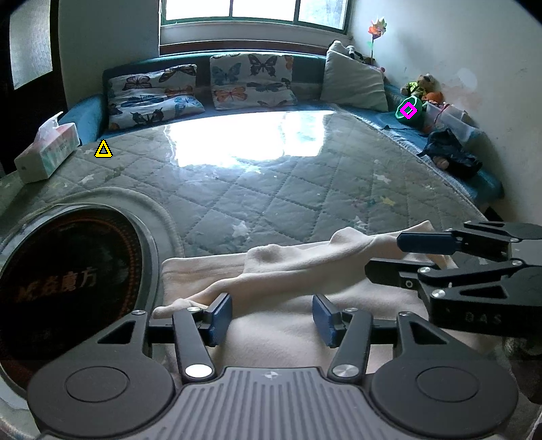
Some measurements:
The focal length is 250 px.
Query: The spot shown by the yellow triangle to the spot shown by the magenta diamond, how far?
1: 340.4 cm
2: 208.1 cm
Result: 2
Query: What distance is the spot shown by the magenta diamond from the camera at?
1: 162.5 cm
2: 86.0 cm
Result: 1
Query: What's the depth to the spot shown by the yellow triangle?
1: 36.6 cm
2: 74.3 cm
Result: 1
